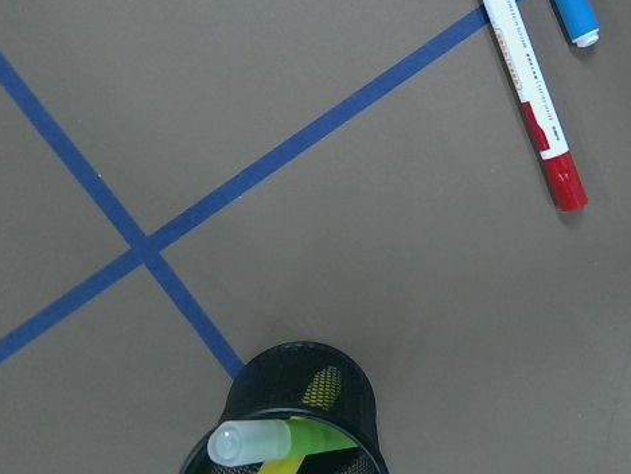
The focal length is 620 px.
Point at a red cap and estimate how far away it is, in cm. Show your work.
Pixel: (561, 173)
Opposite edges: (556, 157), (575, 209)
Size in the image = √((575 - 556)² + (209 - 157)²) = 55 px
True size ≈ 3.0 cm
Distance from the camera = focal length · true size / size in the image = 620 · 3.0 / 55 = 33.8 cm
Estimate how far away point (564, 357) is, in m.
0.35
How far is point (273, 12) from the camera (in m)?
0.32
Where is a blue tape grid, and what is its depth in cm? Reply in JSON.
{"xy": [145, 247], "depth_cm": 32.8}
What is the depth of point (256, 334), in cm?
33.8
